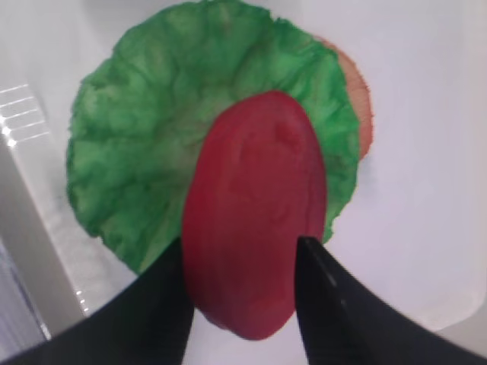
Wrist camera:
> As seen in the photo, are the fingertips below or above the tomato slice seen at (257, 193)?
below
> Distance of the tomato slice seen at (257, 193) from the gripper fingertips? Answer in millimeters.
20 mm
